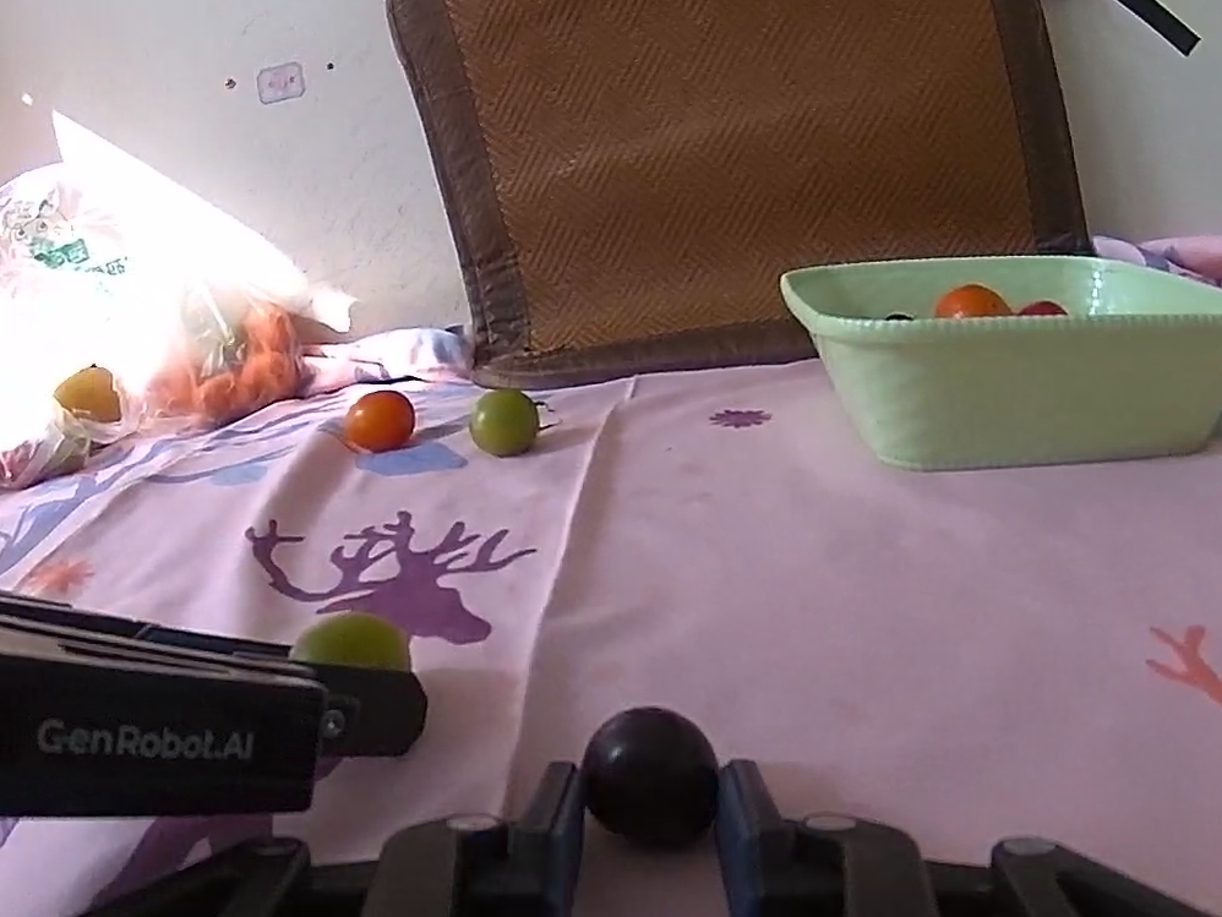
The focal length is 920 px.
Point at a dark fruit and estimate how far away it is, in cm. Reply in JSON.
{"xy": [647, 764], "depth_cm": 14.0}
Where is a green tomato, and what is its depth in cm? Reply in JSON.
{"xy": [347, 637], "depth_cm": 19.8}
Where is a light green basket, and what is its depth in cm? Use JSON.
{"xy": [1136, 377], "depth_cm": 26.6}
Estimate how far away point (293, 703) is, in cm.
11.8
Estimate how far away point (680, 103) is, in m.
0.495
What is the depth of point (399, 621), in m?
0.250
